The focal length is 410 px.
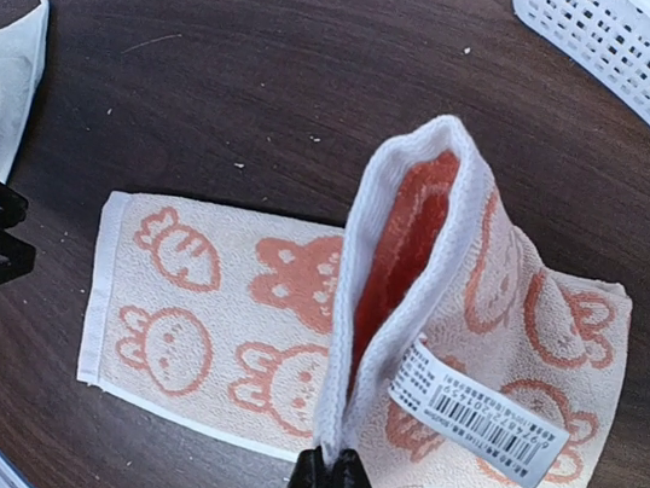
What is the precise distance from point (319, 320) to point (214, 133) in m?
0.13

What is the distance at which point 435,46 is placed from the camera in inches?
9.15

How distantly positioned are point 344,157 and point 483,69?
10.5 cm

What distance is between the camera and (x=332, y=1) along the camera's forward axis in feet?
0.82

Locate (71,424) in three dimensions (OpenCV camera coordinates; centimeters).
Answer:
(-17.3, 12.3, 22.5)

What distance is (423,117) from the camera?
0.738 feet

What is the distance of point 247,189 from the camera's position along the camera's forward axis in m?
0.23

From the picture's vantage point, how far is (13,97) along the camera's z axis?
26.4 centimetres

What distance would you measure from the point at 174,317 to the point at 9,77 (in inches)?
10.88

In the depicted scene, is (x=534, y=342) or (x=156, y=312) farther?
(x=156, y=312)

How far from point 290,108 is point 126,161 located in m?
0.12

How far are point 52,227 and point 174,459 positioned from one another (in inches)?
7.21

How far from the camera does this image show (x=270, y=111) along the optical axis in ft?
0.79

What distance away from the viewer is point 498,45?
227 mm

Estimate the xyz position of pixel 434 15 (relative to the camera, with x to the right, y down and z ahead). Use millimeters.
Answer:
(73, -152, 237)

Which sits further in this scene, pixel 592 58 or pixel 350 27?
pixel 350 27

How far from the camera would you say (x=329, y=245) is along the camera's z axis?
8.39 inches

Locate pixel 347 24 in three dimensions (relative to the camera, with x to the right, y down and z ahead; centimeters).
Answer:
(1.5, -14.5, 24.5)

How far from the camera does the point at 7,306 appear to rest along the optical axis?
250 millimetres

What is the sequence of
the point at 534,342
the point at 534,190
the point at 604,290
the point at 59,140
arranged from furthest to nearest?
the point at 59,140
the point at 534,190
the point at 604,290
the point at 534,342

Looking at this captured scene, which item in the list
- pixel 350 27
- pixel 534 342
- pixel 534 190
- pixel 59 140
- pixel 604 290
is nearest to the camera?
pixel 534 342

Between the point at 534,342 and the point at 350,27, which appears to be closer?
the point at 534,342

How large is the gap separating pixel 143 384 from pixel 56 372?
0.267ft
